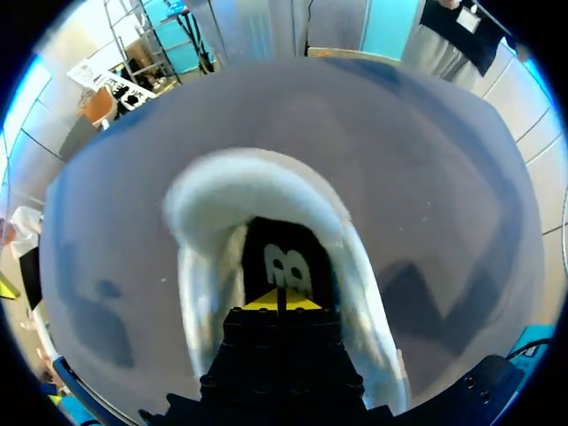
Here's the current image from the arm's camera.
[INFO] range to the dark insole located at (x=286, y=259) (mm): 116
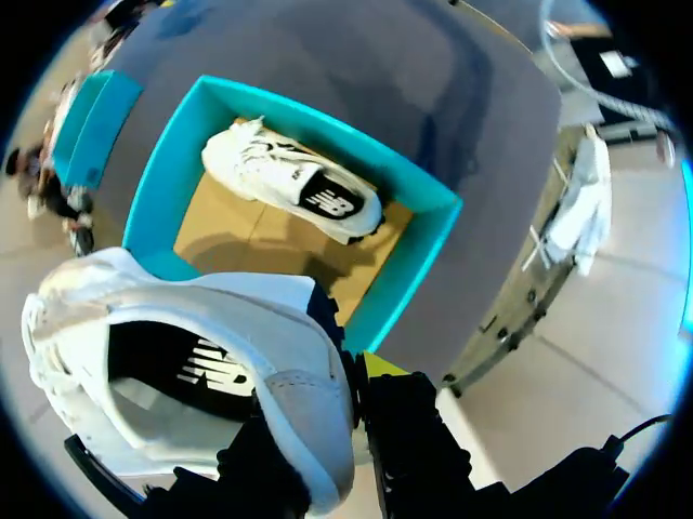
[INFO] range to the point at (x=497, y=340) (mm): 1229
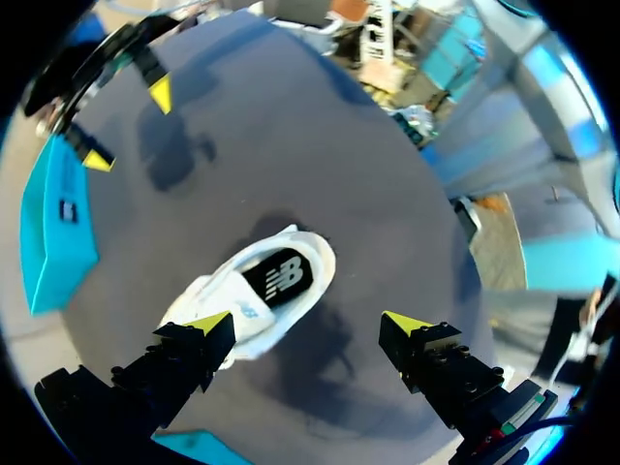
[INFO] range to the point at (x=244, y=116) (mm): 300
